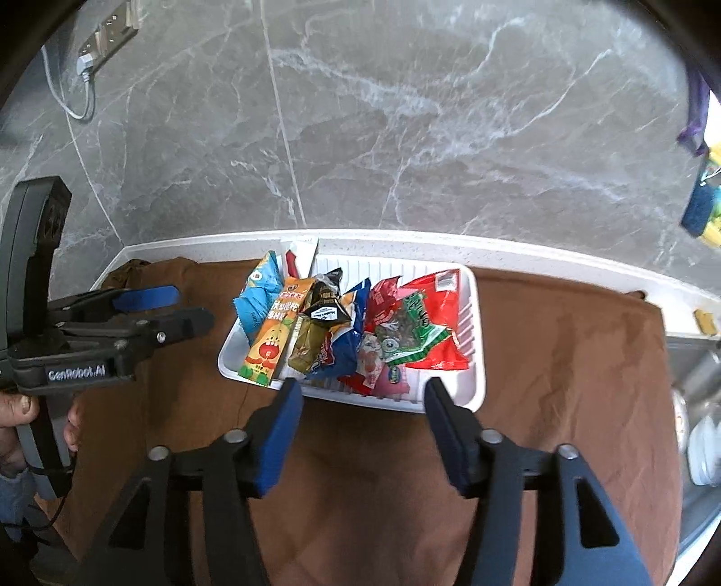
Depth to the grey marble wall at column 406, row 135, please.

24.7 centimeters

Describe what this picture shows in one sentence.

A white tray full of colourful snack packets sits on a brown cloth against a grey marbled wall, with black gripper jaws in the foreground and a hand holding another gripper device on the left.

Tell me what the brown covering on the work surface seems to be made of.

Fabric

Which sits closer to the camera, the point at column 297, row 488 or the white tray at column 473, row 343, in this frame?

the point at column 297, row 488

